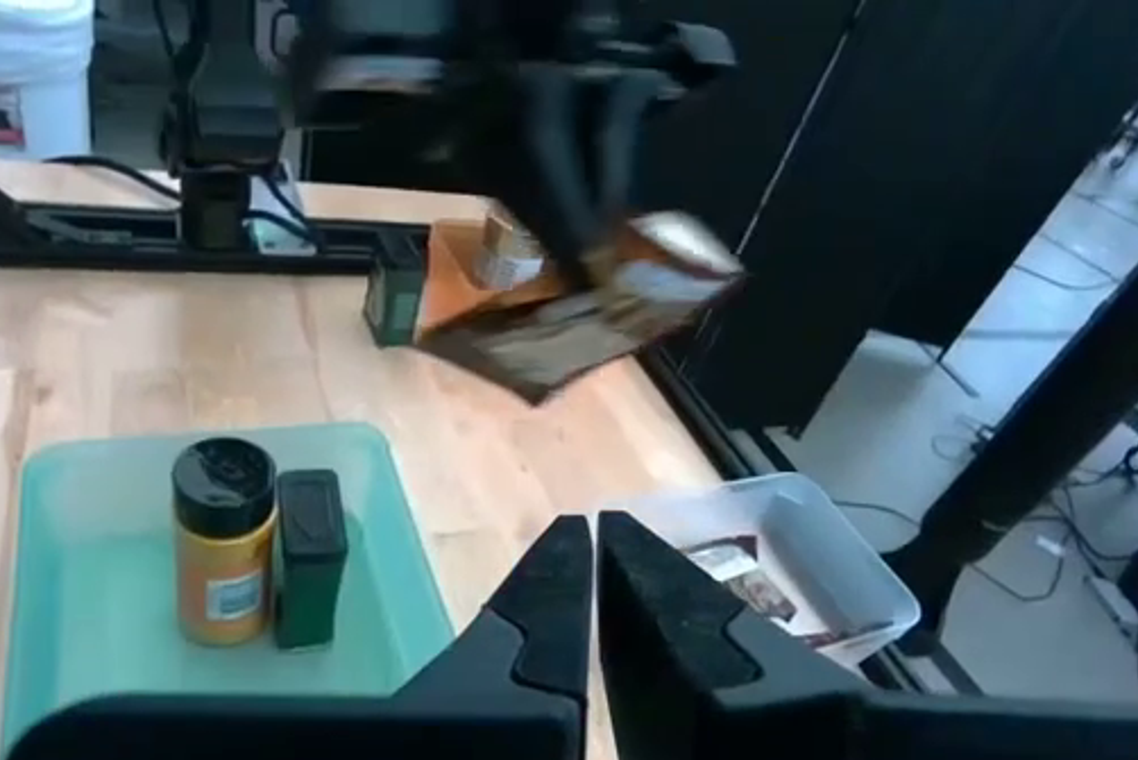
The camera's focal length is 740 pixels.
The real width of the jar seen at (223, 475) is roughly 4.1 cm.
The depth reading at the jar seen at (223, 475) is 33.1 cm.
